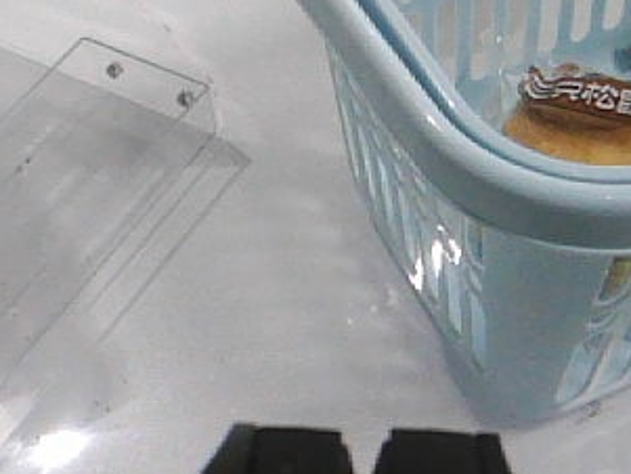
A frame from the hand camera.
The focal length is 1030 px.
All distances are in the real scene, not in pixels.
The distance separating the spot at pixel (275, 265) and the spot at pixel (353, 330) is roughly 5.2 cm.
From the camera's viewpoint, the farther of the spot at pixel (248, 351) and the spot at pixel (244, 131) is the spot at pixel (244, 131).
The depth of the spot at pixel (275, 265) is 48.3 cm.
Measured from the camera, the spot at pixel (370, 363) is 44.6 cm away.
In camera coordinates, the spot at pixel (145, 399) has a depth of 44.4 cm.
The 3D distance between the spot at pixel (244, 131) and the spot at pixel (370, 363) comes to 15.6 cm.
